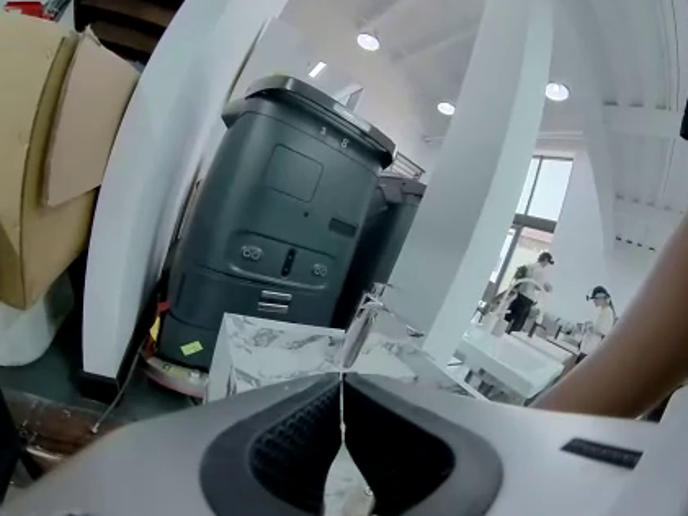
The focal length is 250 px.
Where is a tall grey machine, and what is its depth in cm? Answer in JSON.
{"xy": [293, 224], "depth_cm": 70.8}
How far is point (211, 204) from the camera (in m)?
0.631
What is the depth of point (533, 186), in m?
4.917
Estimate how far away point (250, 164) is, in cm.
61.6
